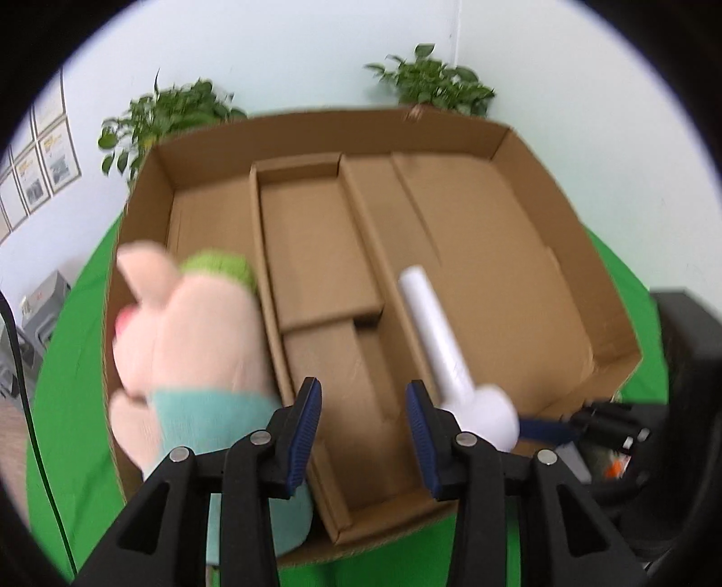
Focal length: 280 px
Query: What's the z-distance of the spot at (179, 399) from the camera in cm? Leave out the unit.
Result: 9.4
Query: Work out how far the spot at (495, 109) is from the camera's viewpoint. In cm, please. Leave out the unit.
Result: 64.0
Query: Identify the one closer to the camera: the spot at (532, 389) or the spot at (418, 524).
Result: spot at (418, 524)
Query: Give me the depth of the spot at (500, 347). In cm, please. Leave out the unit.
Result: 22.0
